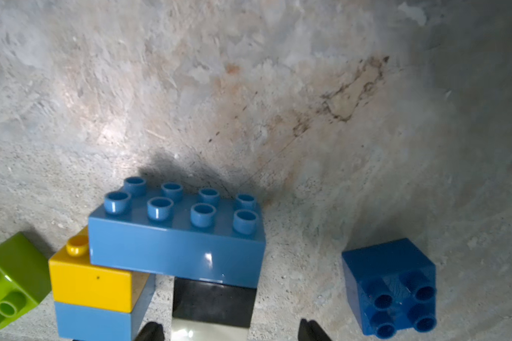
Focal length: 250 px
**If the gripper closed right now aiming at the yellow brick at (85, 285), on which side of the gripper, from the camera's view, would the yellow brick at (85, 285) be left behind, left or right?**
Left

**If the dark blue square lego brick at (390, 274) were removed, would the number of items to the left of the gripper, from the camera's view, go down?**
No

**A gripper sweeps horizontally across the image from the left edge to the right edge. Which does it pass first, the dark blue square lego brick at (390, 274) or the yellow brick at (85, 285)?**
The yellow brick

